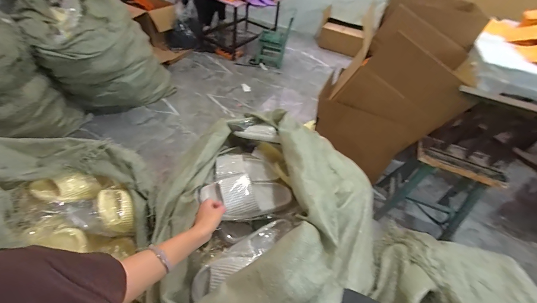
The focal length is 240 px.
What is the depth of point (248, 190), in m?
0.70
